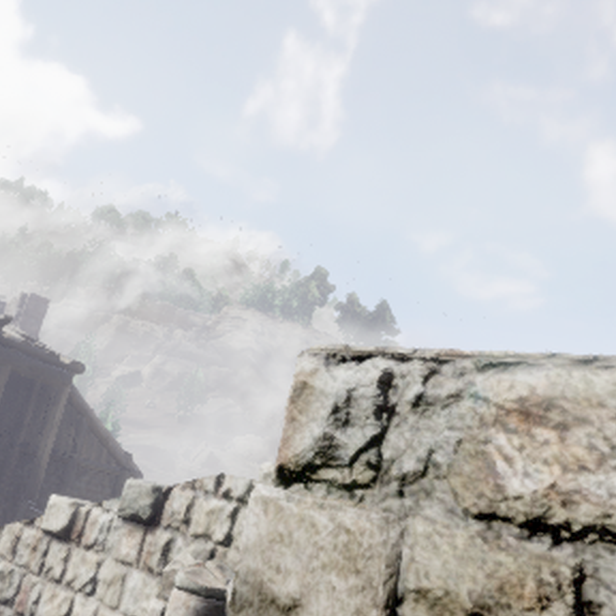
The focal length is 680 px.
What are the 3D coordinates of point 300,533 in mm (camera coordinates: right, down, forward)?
(-23, 513, 1791)

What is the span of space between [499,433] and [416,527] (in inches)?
10.9

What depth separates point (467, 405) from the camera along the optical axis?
168cm

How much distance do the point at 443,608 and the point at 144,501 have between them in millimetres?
8035

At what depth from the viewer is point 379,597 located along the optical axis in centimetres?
163

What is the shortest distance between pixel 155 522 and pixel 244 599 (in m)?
7.58

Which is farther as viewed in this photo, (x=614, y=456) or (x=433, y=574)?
(x=433, y=574)

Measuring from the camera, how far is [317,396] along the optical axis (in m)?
1.93

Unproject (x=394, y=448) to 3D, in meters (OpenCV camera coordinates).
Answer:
(0.20, 0.31, 1.75)

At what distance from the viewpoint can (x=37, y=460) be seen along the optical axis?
22.1 metres

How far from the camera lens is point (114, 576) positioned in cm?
906

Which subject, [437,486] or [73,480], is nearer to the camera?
[437,486]

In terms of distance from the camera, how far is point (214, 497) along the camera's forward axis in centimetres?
859

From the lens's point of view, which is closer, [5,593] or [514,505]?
[514,505]

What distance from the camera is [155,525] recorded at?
353 inches

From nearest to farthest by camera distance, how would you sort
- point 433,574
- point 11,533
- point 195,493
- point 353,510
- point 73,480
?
point 433,574 → point 353,510 → point 195,493 → point 11,533 → point 73,480

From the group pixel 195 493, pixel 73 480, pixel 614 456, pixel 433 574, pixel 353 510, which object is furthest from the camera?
pixel 73 480

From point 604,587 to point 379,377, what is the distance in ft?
2.11

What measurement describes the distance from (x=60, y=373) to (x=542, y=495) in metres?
22.6

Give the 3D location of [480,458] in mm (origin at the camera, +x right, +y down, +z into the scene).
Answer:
(374, 309, 1626)

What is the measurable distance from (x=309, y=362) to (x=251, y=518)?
415 mm

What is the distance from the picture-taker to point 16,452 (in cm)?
2370

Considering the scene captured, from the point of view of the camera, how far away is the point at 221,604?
7684 millimetres
